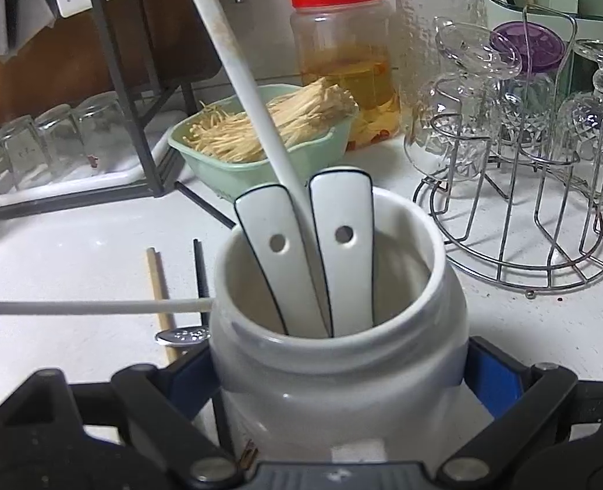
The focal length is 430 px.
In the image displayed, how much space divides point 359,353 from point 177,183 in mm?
360

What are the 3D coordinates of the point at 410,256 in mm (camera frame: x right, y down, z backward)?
(32, 3, -123)

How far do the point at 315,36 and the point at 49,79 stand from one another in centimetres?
32.2

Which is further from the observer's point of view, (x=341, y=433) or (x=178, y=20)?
(x=178, y=20)

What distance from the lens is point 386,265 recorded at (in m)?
0.13

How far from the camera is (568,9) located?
299 mm

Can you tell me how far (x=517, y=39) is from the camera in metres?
0.26

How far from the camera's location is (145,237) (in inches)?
14.14

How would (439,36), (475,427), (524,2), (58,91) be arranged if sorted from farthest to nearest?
(58,91) > (524,2) > (439,36) > (475,427)

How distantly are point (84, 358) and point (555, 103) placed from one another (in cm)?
38.1

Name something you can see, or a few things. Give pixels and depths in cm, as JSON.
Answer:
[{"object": "white ceramic jar", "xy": [334, 347], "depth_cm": 9.0}, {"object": "long white ladle handle", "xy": [230, 56], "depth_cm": 11.2}]

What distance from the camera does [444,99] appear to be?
28.4cm

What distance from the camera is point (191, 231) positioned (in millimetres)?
356

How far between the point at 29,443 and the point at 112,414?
0.03 m

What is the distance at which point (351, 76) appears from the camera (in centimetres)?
37.4

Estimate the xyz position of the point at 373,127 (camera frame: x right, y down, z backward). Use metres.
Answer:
(0.071, -0.117, -0.416)

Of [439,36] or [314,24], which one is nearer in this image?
[439,36]

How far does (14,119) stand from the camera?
45.5 centimetres
